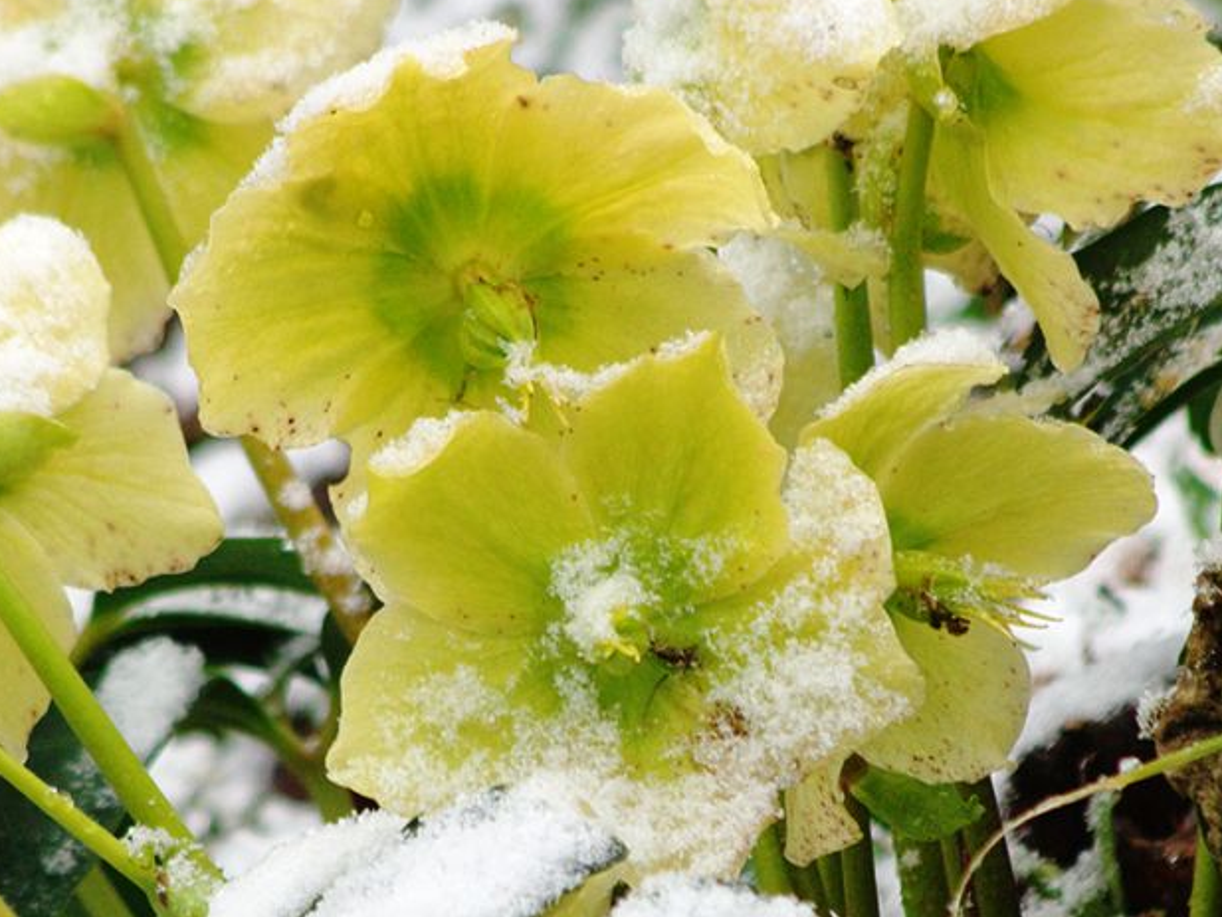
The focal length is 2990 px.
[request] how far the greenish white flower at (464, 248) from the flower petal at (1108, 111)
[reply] 84 millimetres.
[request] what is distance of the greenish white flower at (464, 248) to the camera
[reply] 378 millimetres.
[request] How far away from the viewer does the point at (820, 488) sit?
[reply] 351 millimetres.
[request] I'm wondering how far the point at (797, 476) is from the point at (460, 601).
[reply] 44 millimetres.
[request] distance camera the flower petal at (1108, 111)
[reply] 382 millimetres.
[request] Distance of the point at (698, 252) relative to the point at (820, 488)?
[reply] 42 millimetres.
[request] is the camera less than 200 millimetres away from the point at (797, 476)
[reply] No.
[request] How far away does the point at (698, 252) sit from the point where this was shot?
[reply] 374 millimetres.
